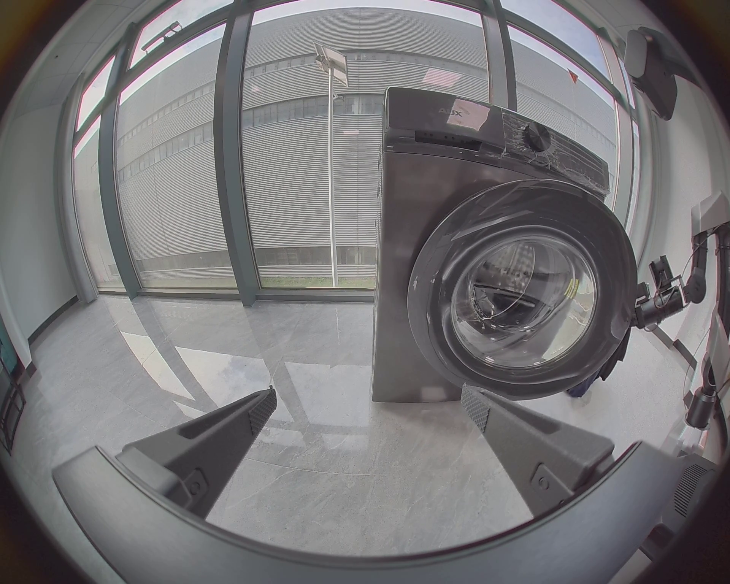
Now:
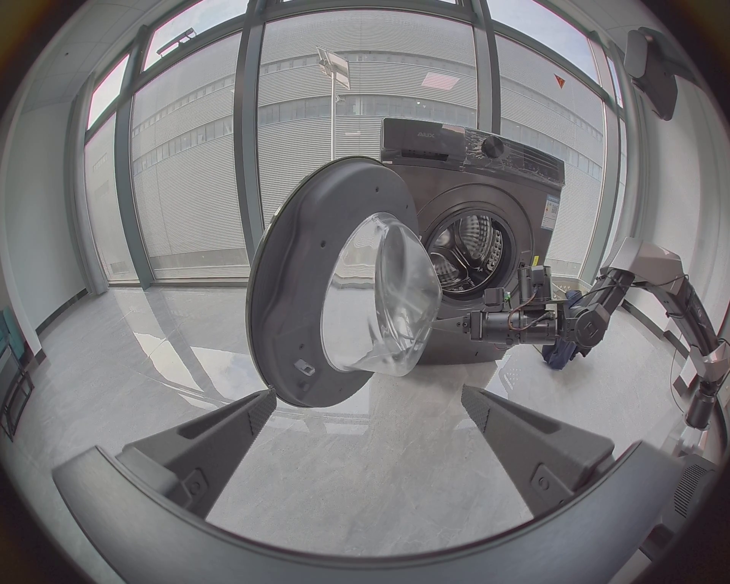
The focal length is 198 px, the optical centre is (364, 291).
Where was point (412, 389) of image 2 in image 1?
[419, 434]
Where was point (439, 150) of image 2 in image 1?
[469, 134]
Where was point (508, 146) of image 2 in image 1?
[554, 139]
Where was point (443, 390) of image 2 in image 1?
[454, 433]
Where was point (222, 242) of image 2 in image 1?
[207, 250]
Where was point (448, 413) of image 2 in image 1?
[460, 463]
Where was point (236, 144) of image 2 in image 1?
[217, 141]
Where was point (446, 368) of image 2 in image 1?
[459, 405]
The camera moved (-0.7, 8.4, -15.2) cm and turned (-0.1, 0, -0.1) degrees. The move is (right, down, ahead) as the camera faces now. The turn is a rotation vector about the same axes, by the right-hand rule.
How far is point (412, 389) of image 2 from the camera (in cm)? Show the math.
Match in image 1: (419, 434)
Lens distortion: too large to triangulate
Depth: about 68.0 cm
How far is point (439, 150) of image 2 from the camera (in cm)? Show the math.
Match in image 1: (469, 134)
Lens distortion: too large to triangulate
Depth: about 40.6 cm
